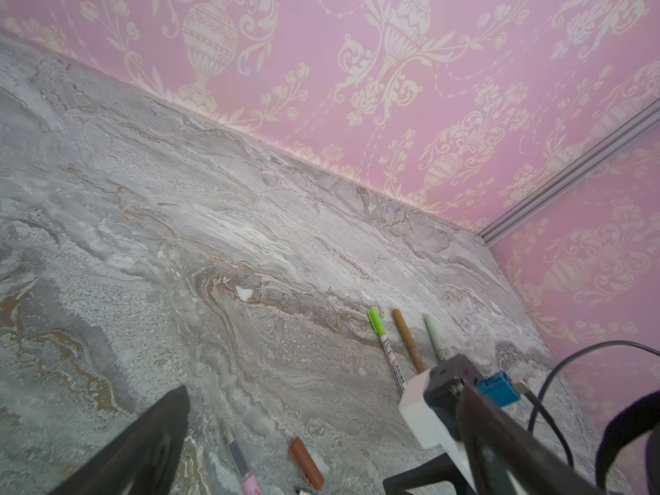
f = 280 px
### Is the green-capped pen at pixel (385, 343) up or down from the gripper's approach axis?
For pointing at the green-capped pen at pixel (385, 343), the required vertical shift in the gripper's frame is down.

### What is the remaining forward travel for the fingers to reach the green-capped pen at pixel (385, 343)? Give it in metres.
The axial distance from the jaws to the green-capped pen at pixel (385, 343) is 0.231 m.

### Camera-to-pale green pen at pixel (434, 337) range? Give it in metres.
Relative to the camera, the pale green pen at pixel (434, 337) sits at a depth of 0.459 m.

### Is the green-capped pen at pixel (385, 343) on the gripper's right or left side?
Relative to the gripper, the green-capped pen at pixel (385, 343) is on the right.

